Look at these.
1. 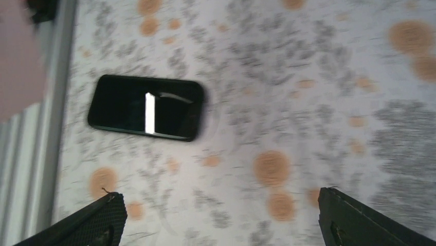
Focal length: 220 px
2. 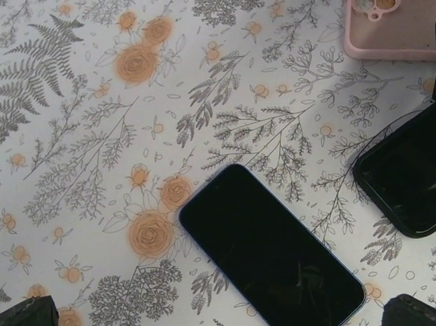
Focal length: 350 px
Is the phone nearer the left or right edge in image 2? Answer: Right.
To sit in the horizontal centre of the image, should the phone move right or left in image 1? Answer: Right.
